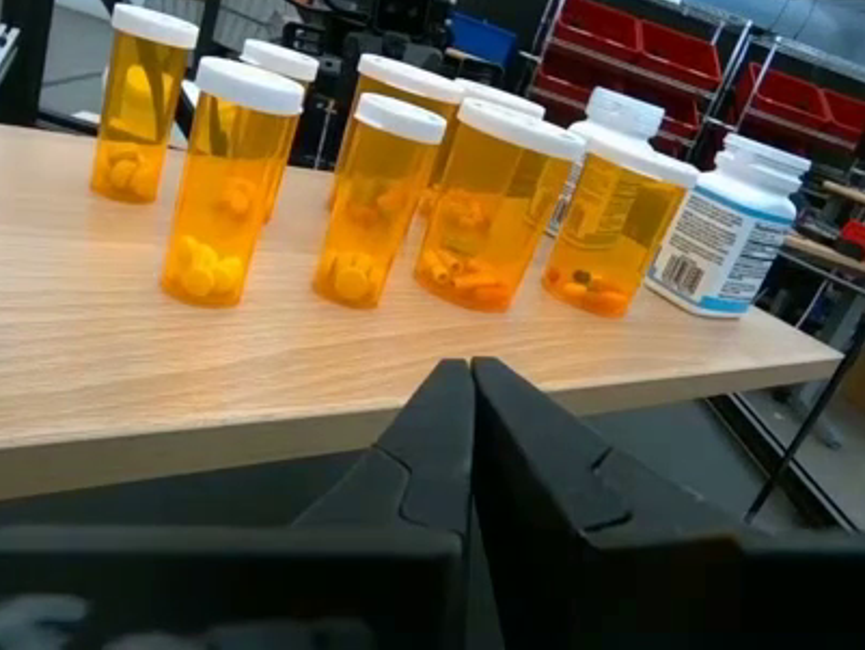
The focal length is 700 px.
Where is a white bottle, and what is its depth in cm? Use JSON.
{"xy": [736, 214], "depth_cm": 31.4}
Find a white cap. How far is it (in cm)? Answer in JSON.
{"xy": [234, 80], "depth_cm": 17.2}
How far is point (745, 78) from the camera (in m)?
3.869
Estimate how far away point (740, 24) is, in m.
3.917
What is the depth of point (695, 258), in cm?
32.9
